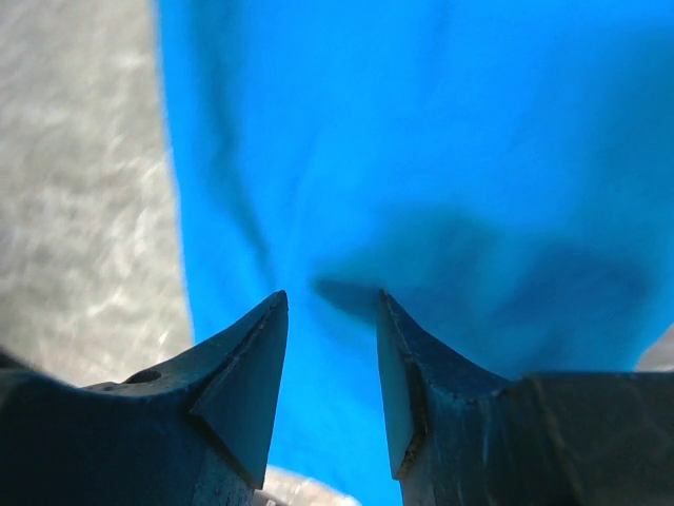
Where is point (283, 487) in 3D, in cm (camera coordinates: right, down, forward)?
(-3.8, 14.5, 25.1)

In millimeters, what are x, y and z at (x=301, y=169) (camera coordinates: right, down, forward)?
(-15, -28, 143)

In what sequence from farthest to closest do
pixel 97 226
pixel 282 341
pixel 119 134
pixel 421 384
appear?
pixel 97 226 → pixel 119 134 → pixel 282 341 → pixel 421 384

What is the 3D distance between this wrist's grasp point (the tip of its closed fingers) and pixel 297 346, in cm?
4.2

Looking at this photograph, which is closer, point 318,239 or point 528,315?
point 528,315

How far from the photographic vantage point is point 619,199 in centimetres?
11.0

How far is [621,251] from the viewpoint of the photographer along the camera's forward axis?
115 millimetres

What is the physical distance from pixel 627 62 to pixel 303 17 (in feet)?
0.29

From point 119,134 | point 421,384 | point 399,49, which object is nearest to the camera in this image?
point 421,384

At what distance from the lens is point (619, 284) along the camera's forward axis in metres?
0.12

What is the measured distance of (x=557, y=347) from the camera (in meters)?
0.13

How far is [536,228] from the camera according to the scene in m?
0.12

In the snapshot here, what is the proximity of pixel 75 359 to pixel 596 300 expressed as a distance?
311 mm

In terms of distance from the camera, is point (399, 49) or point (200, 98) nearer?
point (399, 49)

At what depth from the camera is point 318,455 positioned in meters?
0.20

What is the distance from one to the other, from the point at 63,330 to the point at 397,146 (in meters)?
0.26

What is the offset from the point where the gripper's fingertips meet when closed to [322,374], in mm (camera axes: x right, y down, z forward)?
(-5, 36, 33)

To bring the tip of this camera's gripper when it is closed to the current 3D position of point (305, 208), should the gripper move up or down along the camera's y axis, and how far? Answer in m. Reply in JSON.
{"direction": "up", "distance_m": 0.034}

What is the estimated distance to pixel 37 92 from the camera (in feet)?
0.60

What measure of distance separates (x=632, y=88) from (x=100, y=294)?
25.7cm

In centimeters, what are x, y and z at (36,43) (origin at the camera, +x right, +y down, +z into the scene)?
(-12.9, -8.6, 17.0)

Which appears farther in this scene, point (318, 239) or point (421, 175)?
point (318, 239)

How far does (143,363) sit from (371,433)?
0.15 meters

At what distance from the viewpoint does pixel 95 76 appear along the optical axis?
0.17 m

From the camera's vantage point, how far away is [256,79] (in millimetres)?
138

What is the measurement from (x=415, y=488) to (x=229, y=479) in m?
0.04

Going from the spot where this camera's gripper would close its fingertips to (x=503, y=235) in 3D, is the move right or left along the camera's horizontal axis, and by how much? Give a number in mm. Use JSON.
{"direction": "right", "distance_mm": 53}
